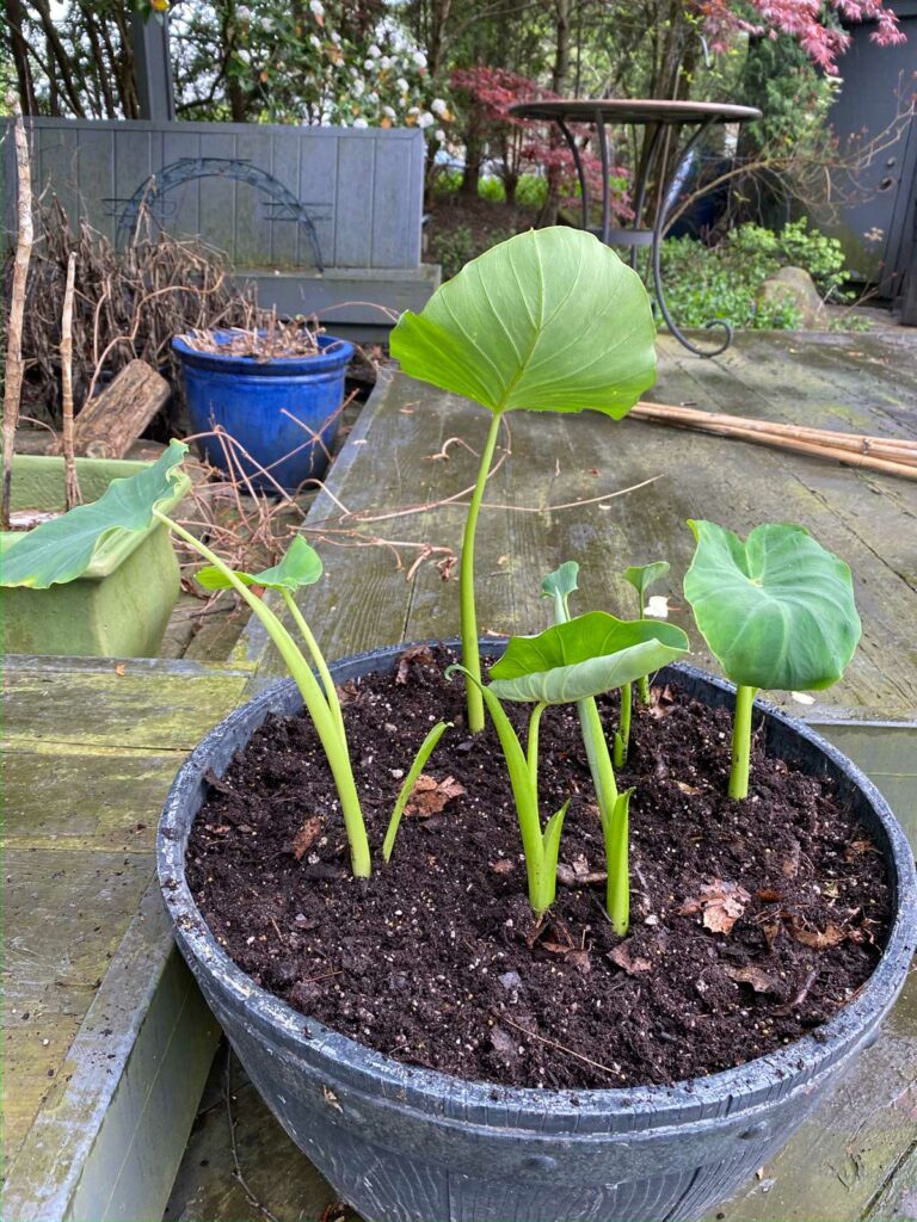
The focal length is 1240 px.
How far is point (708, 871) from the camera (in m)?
1.169
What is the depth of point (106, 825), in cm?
131.3
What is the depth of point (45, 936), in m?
1.205
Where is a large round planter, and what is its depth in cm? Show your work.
Pixel: (266, 408)
Opposite edges: (185, 388), (338, 425)
Span in pixels = sqrt((338 - 185)^2 + (425 - 388)^2) = 157 px
True span ≈ 33.8 cm
Depth = focal length * true span / span in pixels = 1240 * 33.8 / 157 = 267.0 cm
